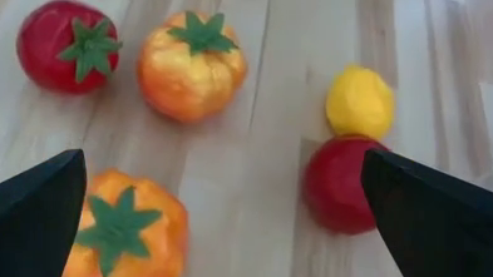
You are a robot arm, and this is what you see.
Prompt: How far ahead of the fingertips, along the approach axis, is the fruit at pixel (x=192, y=64) (centimetres)? No need to be exact.
Response: 16 centimetres

Prompt: Calculate the gripper-frame translation, excluding approach, that aligns the gripper with the red tomato at pixel (x=67, y=44). Give it in centimetres. No need to be exact.
Response: 9 centimetres to the left / 0 centimetres up

Prompt: From where the fingers are now, what move reaches the green leafy cap at pixel (x=112, y=237)? Give all three directions. Give it in centimetres. No need to be exact.
Response: 5 centimetres to the left / 8 centimetres down / 8 centimetres forward

Prompt: Given the gripper's current pointing direction, how far ahead of the fingertips is the red tomato at pixel (x=67, y=44) (centimetres)? No need to be exact.
Response: 16 centimetres

